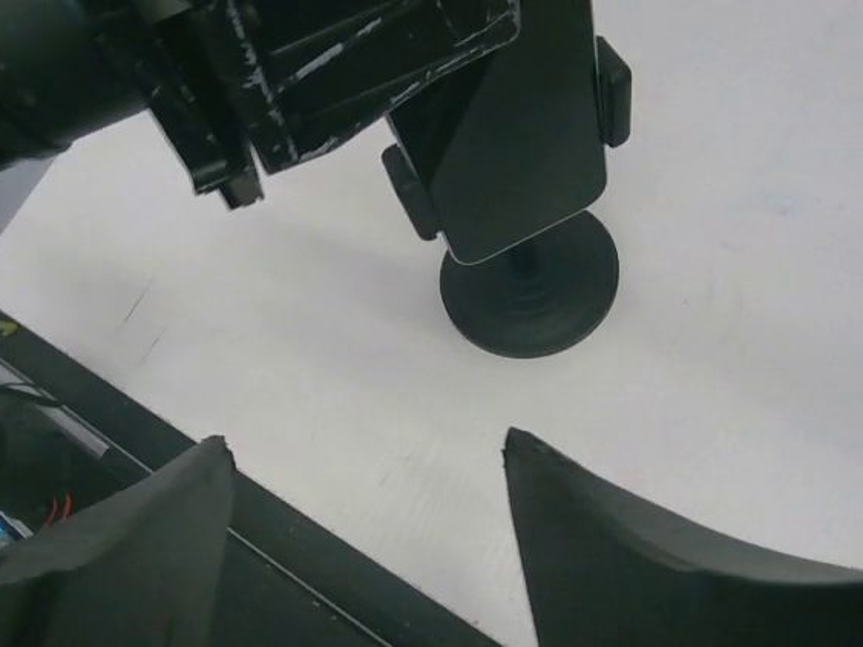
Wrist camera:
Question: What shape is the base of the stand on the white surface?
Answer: Round, like a disc

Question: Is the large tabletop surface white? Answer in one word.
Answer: Yes

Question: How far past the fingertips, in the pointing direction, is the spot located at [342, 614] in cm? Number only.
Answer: 3.4

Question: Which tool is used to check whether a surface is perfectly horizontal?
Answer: A spirit level

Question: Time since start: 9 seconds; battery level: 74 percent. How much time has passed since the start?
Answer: 9 seconds

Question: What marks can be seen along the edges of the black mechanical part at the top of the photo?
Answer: Pale scratches and scuffs

